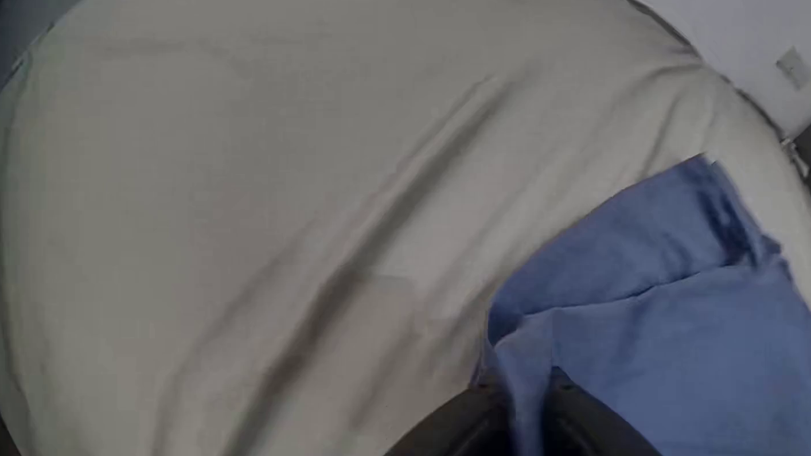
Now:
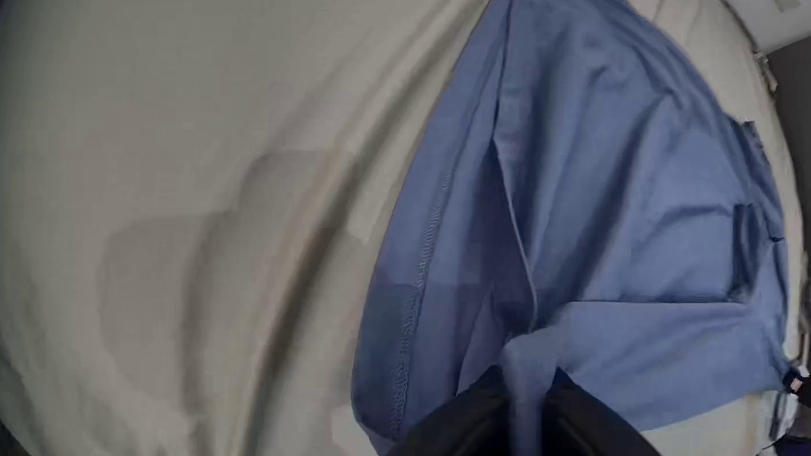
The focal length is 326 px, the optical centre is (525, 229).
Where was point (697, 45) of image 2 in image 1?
[713, 149]
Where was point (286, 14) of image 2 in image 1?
[259, 164]
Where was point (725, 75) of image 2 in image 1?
[748, 174]
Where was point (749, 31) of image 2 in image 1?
[773, 120]
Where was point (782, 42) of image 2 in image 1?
[806, 122]
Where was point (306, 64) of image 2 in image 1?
[270, 215]
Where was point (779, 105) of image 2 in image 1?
out of view
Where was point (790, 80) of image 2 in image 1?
out of view
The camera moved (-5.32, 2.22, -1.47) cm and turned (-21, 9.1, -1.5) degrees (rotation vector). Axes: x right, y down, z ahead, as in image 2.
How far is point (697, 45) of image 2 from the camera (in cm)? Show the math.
Match in image 1: (713, 149)
Lens distortion: too large to triangulate
Estimated depth ≈ 45.9 cm
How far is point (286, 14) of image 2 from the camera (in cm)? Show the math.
Match in image 1: (259, 164)
Lens distortion: too large to triangulate
Estimated depth ≈ 11.5 cm
